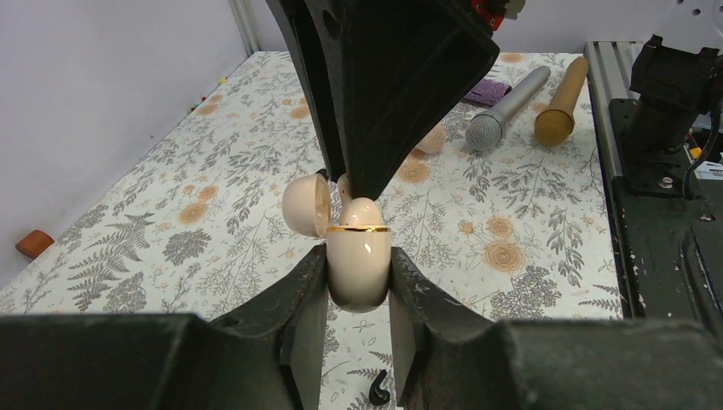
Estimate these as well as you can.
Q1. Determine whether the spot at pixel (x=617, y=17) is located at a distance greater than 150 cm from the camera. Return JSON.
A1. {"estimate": false}

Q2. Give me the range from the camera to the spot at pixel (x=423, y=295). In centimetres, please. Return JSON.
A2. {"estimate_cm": 9.4}

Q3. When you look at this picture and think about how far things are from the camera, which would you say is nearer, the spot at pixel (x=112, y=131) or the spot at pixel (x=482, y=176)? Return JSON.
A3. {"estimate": "spot at pixel (x=482, y=176)"}

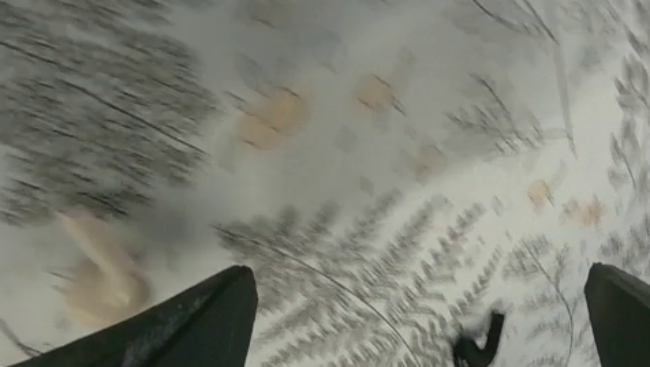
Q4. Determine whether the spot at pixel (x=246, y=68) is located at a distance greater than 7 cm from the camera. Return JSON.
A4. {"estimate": true}

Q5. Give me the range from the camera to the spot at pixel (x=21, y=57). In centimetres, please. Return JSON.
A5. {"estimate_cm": 11.7}

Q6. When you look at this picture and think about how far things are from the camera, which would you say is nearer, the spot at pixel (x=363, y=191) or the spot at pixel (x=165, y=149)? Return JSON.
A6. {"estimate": "spot at pixel (x=165, y=149)"}

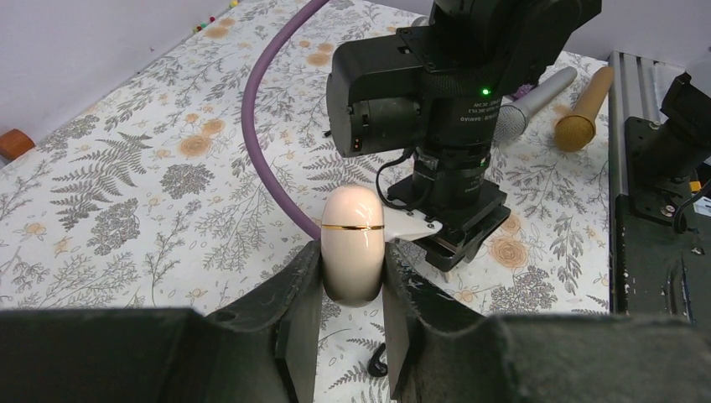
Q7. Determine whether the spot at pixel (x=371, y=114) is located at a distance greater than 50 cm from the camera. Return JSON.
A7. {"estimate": false}

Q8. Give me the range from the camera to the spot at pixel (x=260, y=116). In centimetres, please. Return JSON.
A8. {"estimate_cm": 51.8}

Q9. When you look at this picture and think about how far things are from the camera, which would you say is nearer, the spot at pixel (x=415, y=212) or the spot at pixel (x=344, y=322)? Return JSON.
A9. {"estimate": "spot at pixel (x=415, y=212)"}

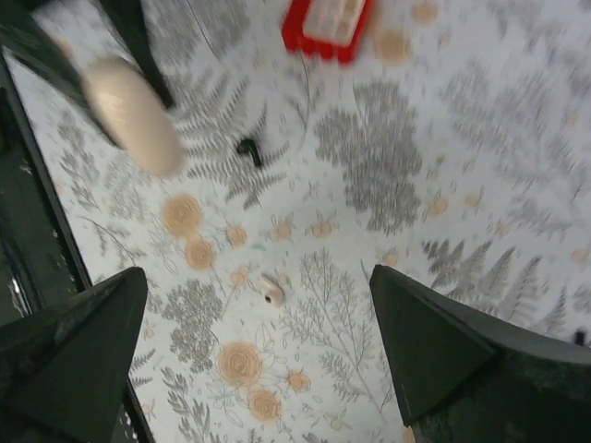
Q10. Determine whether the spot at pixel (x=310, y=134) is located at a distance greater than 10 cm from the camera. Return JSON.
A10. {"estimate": true}

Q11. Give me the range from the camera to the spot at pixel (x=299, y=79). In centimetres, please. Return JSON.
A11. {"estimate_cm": 36.1}

